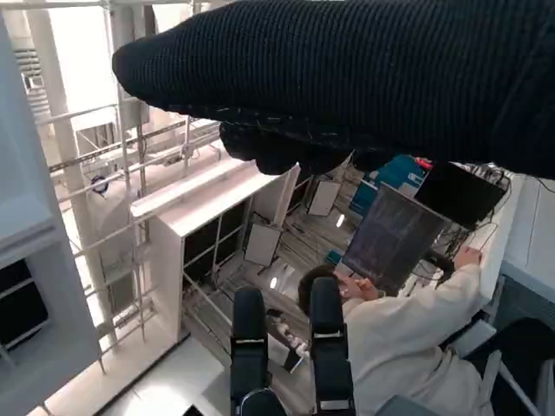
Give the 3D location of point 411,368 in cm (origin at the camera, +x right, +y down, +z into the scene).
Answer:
(31.7, 38.1, 81.5)

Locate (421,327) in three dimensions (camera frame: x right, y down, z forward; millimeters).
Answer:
(342, 283, 816)

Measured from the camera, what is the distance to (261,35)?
0.235ft

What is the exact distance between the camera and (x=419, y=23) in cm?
6.1

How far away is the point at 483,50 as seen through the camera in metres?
0.055

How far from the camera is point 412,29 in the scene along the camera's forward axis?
61 millimetres

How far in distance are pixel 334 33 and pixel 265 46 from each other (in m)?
0.014

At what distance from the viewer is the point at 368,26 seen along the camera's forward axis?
64 millimetres

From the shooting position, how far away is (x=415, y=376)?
0.816 metres

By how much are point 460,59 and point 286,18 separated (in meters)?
0.034

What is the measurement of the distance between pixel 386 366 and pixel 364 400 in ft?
0.342

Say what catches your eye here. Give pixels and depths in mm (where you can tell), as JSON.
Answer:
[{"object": "person", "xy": [391, 338], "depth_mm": 809}, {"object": "dark screen", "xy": [395, 238]}]

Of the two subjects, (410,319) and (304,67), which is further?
(410,319)

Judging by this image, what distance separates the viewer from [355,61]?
65mm

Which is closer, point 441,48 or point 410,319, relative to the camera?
point 441,48

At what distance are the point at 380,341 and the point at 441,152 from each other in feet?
2.759

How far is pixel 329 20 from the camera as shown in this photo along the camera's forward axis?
68 mm
